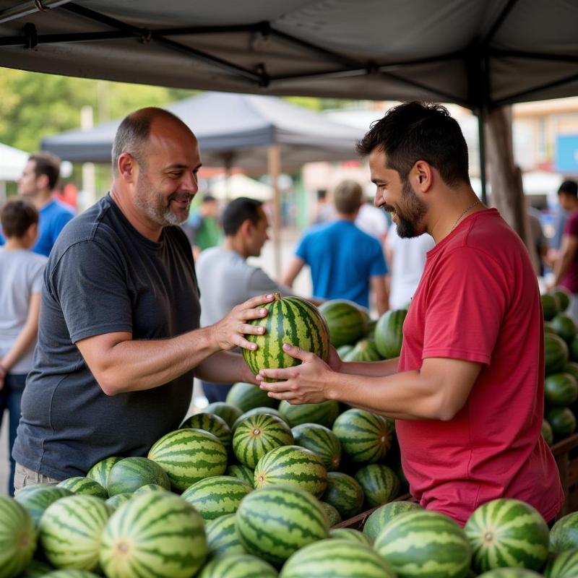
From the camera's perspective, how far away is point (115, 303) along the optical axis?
2.90 meters

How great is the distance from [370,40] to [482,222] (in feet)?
8.25

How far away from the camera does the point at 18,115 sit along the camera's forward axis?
3059cm

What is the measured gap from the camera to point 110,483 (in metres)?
2.77

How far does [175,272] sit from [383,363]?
3.44ft

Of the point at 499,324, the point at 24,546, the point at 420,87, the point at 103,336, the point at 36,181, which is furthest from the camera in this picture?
the point at 36,181

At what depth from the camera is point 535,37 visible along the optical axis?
483 cm

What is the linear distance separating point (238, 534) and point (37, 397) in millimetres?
1480

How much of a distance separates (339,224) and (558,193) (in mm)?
4181

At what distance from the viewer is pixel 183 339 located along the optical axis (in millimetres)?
2924

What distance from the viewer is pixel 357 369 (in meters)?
3.29

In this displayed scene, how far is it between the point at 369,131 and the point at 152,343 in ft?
3.87

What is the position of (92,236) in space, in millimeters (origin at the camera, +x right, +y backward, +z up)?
(-802, -3002, 214)

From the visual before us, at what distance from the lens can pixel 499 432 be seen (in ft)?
8.16

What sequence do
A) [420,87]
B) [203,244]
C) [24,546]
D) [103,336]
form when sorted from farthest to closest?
[203,244] > [420,87] > [103,336] > [24,546]

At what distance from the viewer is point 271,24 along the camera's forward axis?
13.9 feet

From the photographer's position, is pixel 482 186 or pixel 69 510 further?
pixel 482 186

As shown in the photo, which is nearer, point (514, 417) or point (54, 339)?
point (514, 417)

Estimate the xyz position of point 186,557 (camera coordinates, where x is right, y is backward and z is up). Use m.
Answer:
(-0.24, -1.74, -0.64)

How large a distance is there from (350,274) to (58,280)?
475 cm

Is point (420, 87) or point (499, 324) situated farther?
point (420, 87)

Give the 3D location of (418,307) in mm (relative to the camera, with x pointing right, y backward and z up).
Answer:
(447, -2529, -63)

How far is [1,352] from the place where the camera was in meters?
5.81
